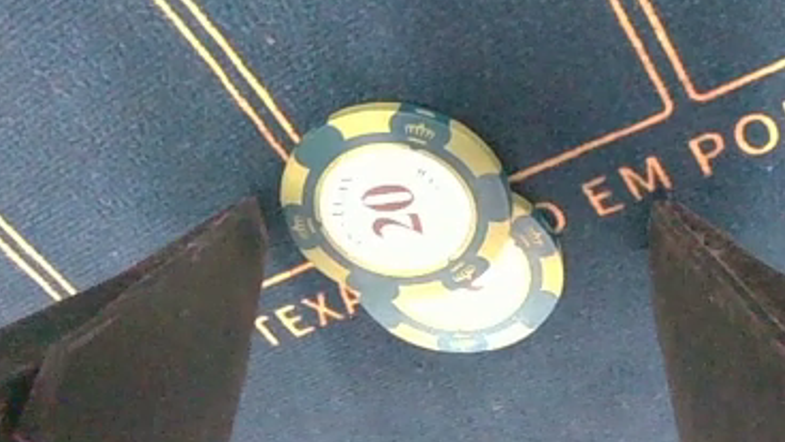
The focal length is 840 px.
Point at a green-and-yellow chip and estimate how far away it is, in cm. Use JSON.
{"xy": [395, 197], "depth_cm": 14.3}
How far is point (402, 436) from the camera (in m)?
0.184
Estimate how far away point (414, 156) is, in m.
0.138
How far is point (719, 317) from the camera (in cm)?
10.2
